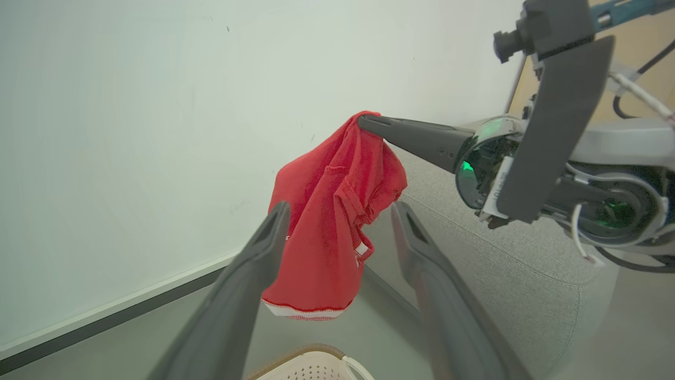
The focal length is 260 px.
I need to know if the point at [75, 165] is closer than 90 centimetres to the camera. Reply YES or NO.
YES
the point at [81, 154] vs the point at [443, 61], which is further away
the point at [443, 61]
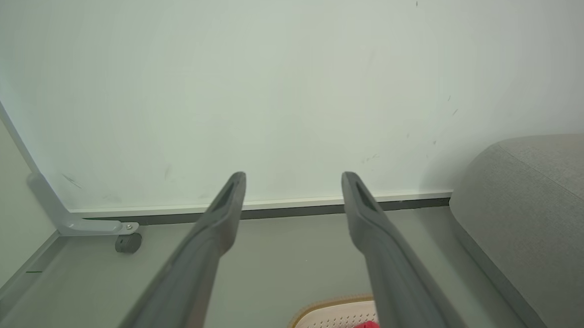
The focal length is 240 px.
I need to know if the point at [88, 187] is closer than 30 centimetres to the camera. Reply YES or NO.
NO
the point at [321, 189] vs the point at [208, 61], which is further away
the point at [321, 189]
